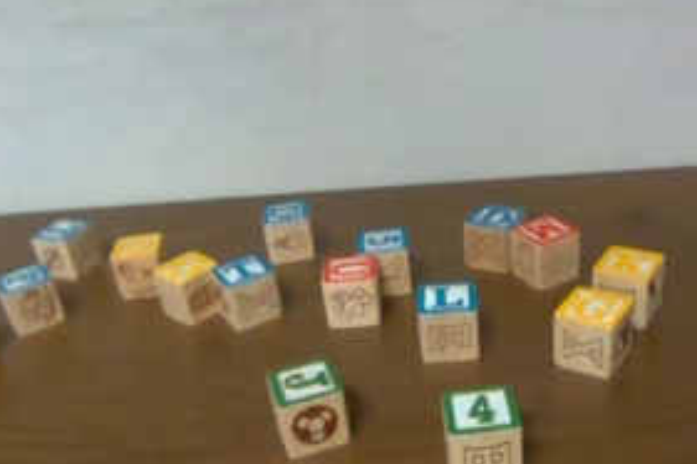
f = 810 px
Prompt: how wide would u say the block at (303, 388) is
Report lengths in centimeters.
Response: 3.0 cm

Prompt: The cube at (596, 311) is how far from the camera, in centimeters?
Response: 38.7 cm

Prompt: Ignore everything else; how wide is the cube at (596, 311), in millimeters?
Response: 36 mm

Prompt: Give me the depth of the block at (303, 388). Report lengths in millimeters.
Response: 363 mm

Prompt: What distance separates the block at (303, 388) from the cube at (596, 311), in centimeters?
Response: 14.4 cm

